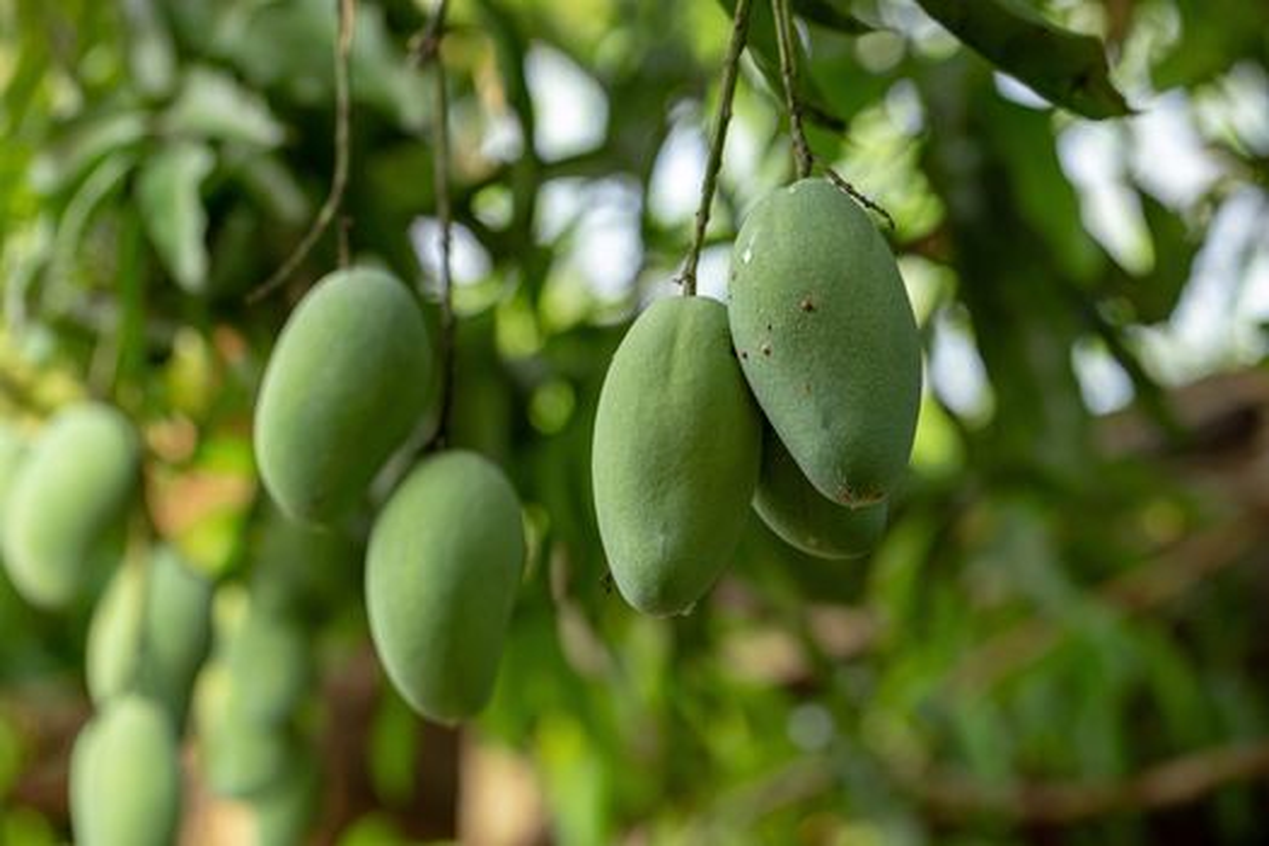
1. How wide must the gripper open to fit around the green mango located at 827,339?
About 0.07 m.
2. Can you estimate how long the green mango located at 827,339 is?
About 0.12 m.
3. Which of the two, the green mango located at 827,339 or the green leaf located at 177,211, is further from the camera?
The green leaf.
4. What's the as-the-crow-flies distance from the green mango located at 827,339 to the green leaf located at 177,211?
About 0.68 m.
